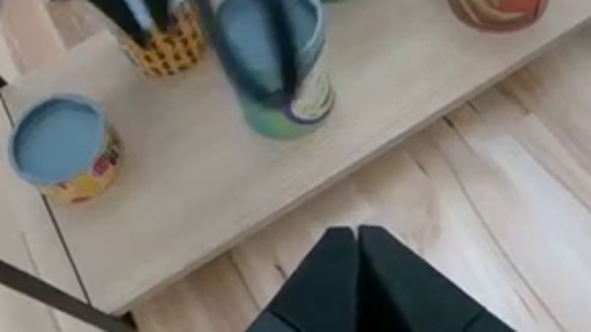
the surface at (147, 269) z distance from camera ... 40.5 centimeters
the surface at (408, 168) distance from viewpoint ... 45.5 centimeters
measured depth of the surface at (384, 198) ... 44.9 centimeters
the surface at (17, 300) depth value ... 45.7 centimeters
the surface at (217, 249) distance to camera ... 40.6 centimeters
the surface at (539, 29) depth estimate ... 43.3 centimeters
the surface at (147, 269) distance from the surface at (439, 172) ... 20.2 centimeters
camera range to the surface at (439, 172) ... 45.1 centimeters
